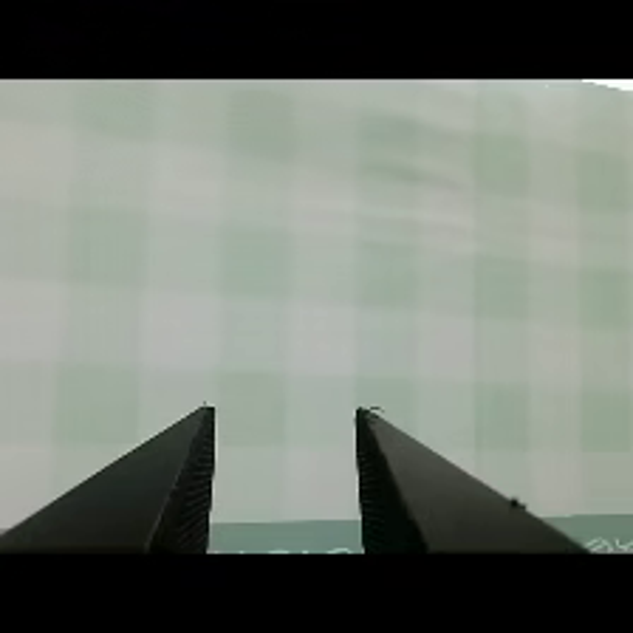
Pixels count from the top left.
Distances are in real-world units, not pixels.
Between pixel (105, 303) and pixel (252, 131), what's the distance?
About 0.123 m

At what distance from the camera does pixel (103, 371) appear?
About 0.331 m

Depth estimate for pixel (252, 131), please.
About 0.368 m

